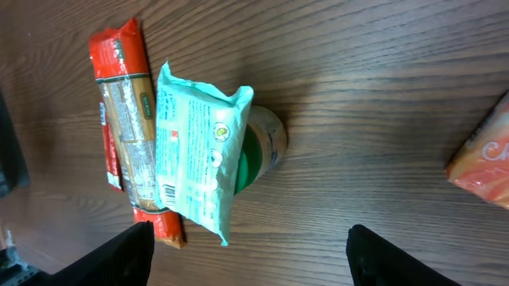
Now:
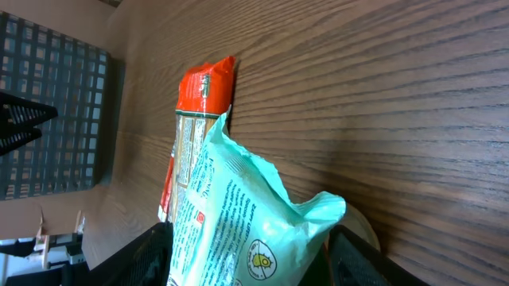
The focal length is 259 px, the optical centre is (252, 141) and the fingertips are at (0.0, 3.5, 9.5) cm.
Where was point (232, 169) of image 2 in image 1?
[188, 94]
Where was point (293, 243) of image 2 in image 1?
[234, 116]
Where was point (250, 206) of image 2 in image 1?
[206, 108]
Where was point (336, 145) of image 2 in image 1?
[241, 71]
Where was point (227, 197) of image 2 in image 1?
[190, 110]
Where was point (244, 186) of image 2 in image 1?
[199, 99]
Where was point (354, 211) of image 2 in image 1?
[264, 109]
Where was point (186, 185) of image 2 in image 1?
[133, 139]
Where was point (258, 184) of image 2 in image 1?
[205, 97]
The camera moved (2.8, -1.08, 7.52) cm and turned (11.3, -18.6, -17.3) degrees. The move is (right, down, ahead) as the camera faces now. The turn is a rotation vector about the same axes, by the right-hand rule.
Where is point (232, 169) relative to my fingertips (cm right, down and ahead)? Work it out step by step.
In image 1: (188, 94)
Lens distortion: small
Corrected for the turn = (188, 94) rotated by (-11.3, 18.6, 17.3) degrees = (281, 142)
Disparity in x = 281 - 232 = 49 px
Pixels from centre = 281 - 252 = 29 px
Depth = (focal length * move right - pixels from centre * move ahead) / disparity = (259 * 2.8 - 29 * 7.52) / 49 = (725.2 - 218.08) / 49 = 507.12 / 49 = 10.3 cm
Right of the camera = (x - centre x) * depth / focal length = (232 - 252) * 10.3 / 259 = -0.8 cm
Down from the camera = (y - centre y) * depth / focal length = (169 - 141) * 10.3 / 259 = 1.1 cm
From the fingertips = (right, down, depth) - fingertips = (-0.8, 1.1, 10.3) - (0.0, 3.5, 9.5) = (-0.8, -2.4, 0.8) cm
Is that point where the fingertips would close? no
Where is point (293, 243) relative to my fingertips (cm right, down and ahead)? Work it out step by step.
In image 1: (234, 116)
Lens distortion: small
Corrected for the turn = (234, 116) rotated by (-11.3, 18.6, 17.3) degrees = (319, 176)
Disparity in y = 176 - 243 = -67 px
Pixels from centre = 176 - 141 = 35 px
Depth = (focal length * move down - pixels from centre * move ahead) / disparity = (259 * (-1.08) - 35 * 7.52) / (-67) = (-279.72 - 263.2) / (-67) = -542.92 / (-67) = 8.1 cm
Right of the camera = (x - centre x) * depth / focal length = (293 - 252) * 8.1 / 259 = 1.3 cm
Down from the camera = (y - centre y) * depth / focal length = (243 - 141) * 8.1 / 259 = 3.2 cm
From the fingertips = (right, down, depth) - fingertips = (1.3, 3.2, 8.1) - (0.0, 3.5, 9.5) = (1.3, -0.3, -1.4) cm
Is that point where the fingertips would close? yes
